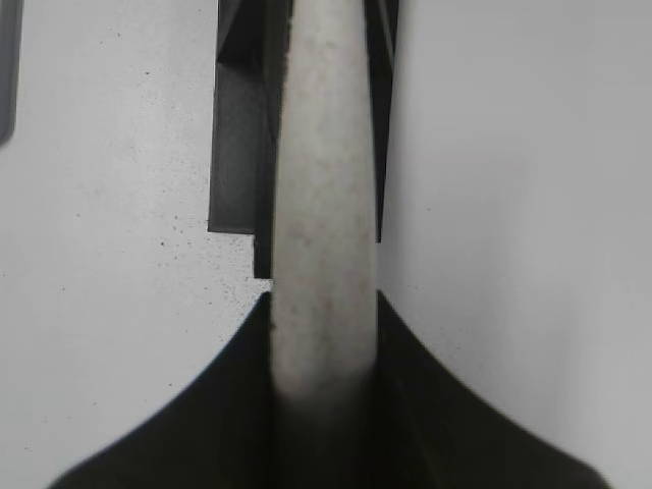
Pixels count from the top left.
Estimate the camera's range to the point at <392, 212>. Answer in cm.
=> 23.0 cm
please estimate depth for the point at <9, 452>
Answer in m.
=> 0.229 m
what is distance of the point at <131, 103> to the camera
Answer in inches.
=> 8.7 in
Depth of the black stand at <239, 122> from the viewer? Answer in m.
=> 0.220 m
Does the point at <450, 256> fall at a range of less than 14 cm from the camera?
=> no
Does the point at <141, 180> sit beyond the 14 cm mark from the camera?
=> yes
